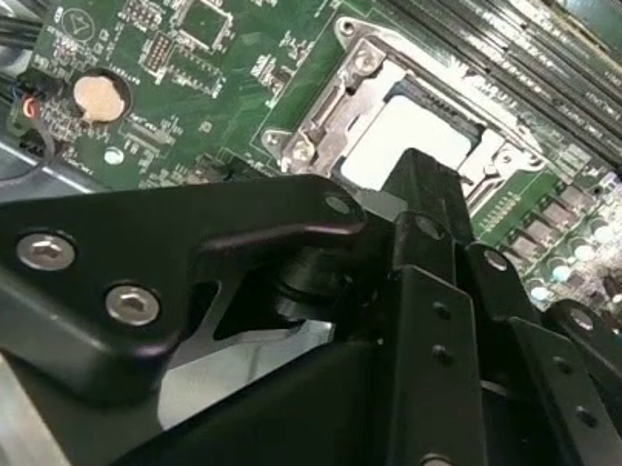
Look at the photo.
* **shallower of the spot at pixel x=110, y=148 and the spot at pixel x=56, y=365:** the spot at pixel x=56, y=365
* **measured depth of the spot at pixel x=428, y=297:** 92mm
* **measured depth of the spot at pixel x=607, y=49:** 220mm
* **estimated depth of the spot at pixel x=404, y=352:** 79mm
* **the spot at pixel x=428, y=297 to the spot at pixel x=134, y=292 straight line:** 42mm
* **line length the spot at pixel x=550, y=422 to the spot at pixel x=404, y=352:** 22mm
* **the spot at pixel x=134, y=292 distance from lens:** 76mm
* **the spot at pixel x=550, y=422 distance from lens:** 78mm
